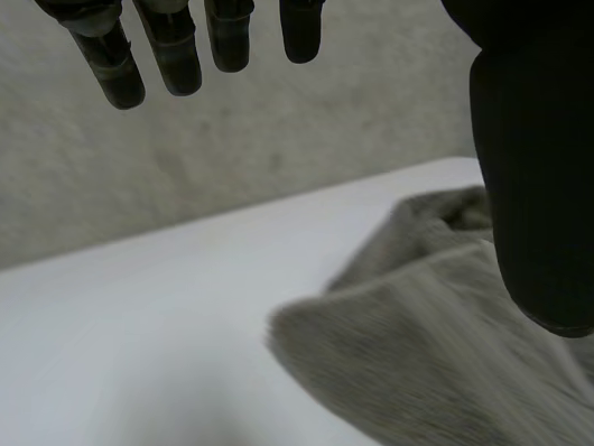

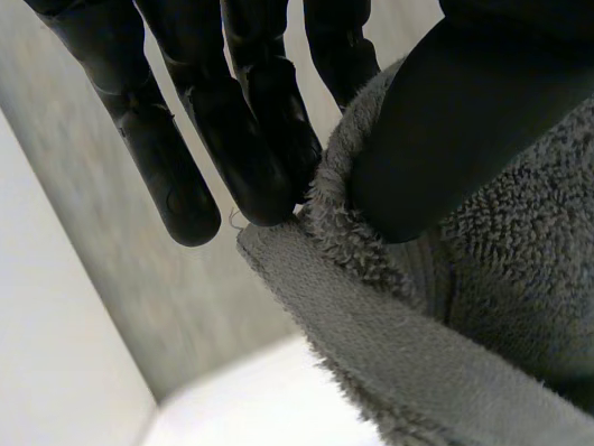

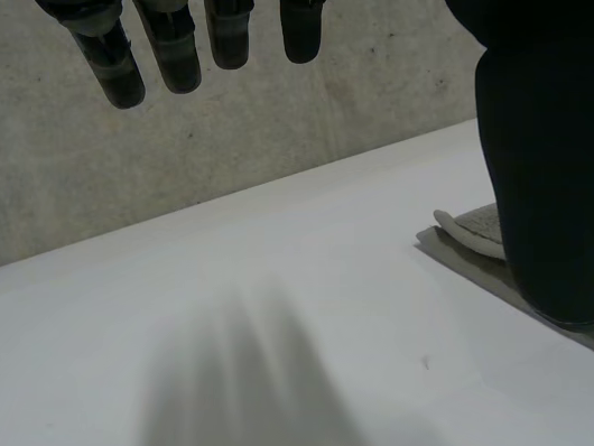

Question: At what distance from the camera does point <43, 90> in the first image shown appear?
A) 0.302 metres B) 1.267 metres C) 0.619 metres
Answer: C)

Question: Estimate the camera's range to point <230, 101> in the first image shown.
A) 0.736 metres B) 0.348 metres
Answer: A)

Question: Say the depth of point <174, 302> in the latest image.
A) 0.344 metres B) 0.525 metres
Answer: A)

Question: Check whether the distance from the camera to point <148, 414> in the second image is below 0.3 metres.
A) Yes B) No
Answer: B)

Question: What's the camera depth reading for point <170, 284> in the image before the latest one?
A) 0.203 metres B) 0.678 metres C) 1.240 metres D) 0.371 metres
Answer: B)

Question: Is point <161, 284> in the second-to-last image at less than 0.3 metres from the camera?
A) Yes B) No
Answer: B)

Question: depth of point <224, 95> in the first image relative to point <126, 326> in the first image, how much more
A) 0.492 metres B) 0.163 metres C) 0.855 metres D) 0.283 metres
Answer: D)

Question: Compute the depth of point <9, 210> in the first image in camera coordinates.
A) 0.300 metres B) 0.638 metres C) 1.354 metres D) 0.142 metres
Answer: B)

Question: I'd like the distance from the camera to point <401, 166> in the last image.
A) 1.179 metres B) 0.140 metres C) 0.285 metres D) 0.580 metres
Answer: D)

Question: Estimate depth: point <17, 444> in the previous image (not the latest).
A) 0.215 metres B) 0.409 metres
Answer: B)

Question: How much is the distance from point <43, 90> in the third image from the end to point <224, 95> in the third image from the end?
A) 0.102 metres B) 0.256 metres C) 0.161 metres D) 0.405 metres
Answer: B)

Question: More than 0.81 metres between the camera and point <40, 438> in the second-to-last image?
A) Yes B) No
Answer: B)

